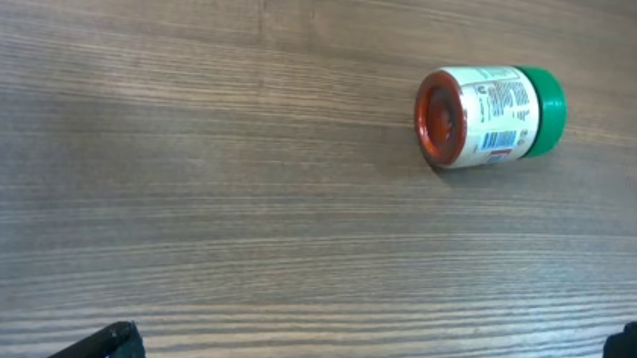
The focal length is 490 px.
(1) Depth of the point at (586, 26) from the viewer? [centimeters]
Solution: Around 44cm.
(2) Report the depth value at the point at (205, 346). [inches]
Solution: Around 11in.
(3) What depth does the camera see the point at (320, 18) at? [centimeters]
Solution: Around 36cm.
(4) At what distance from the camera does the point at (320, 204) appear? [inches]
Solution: Around 12in.
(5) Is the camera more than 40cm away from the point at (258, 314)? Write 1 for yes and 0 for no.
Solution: 0
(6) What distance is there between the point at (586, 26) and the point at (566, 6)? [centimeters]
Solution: Around 3cm.
